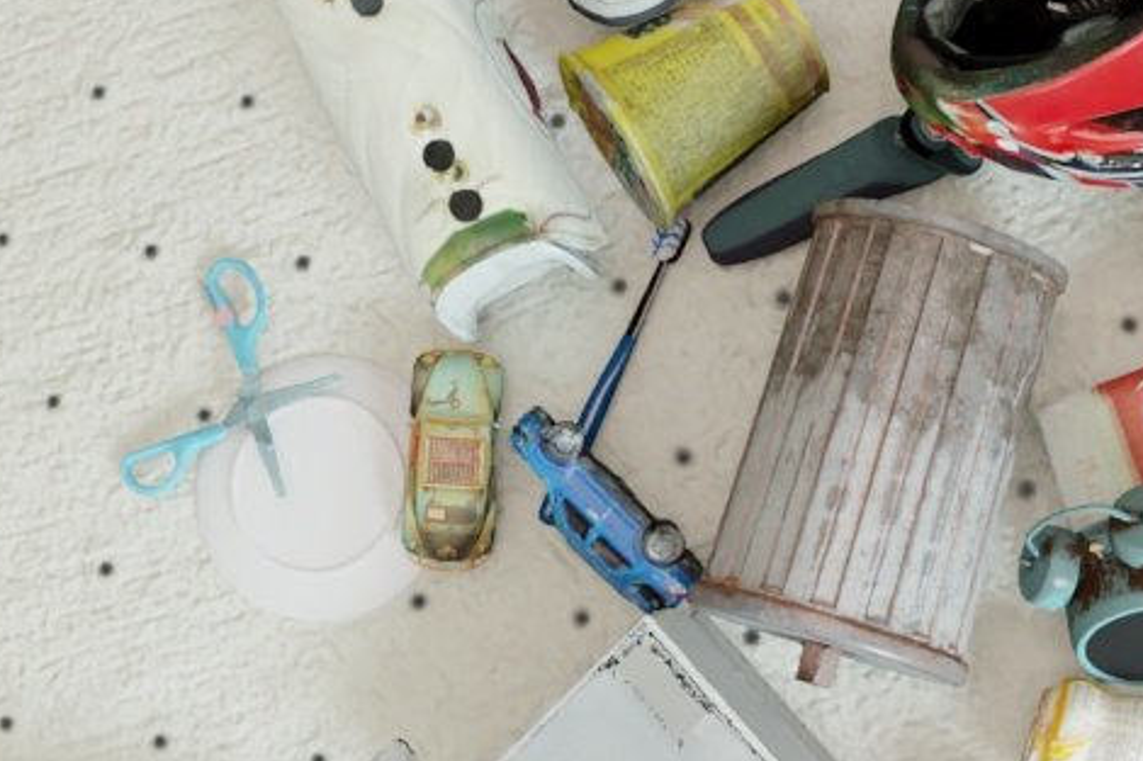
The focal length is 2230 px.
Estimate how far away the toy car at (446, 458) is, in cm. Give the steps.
Edges: (458, 346), (446, 571)
True size across the view ≈ 11.0 cm
Size in the image = √((458 - 446)² + (571 - 346)²) = 225 px
Distance from the camera = focal length × true size / size in the image = 2230 × 11.0 / 225 = 109.0 cm
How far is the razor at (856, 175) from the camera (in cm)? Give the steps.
Edges: (701, 242), (946, 141)
True size across the view ≈ 12.9 cm
Size in the image = √((946 - 701)² + (242 - 141)²) = 265 px
Distance from the camera = focal length × true size / size in the image = 2230 × 12.9 / 265 = 108.6 cm
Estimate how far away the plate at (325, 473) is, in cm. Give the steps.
Edges: (312, 354), (312, 624)
True size across the view ≈ 13.6 cm
Size in the image = 624 - 354 = 270 px
Distance from the camera = focal length × true size / size in the image = 2230 × 13.6 / 270 = 112.3 cm
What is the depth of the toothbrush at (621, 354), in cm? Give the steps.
Edges: (682, 219), (574, 454)
True size across the view ≈ 12.8 cm
Size in the image = √((682 - 574)² + (454 - 219)²) = 259 px
Distance from the camera = focal length × true size / size in the image = 2230 × 12.8 / 259 = 110.2 cm
